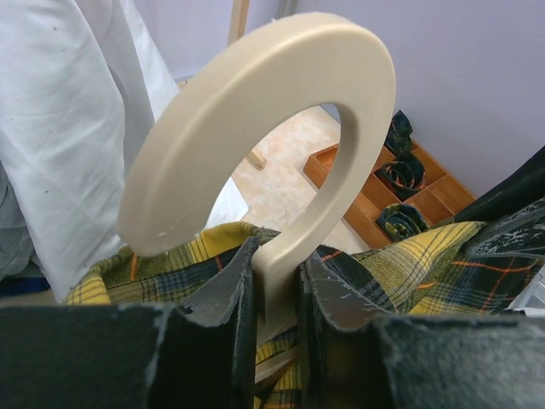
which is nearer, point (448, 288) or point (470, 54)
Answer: point (448, 288)
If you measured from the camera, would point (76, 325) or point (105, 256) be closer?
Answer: point (76, 325)
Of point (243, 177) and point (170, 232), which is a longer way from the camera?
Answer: point (243, 177)
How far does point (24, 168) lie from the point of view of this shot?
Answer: 21cm
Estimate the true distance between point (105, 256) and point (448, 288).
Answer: 30cm
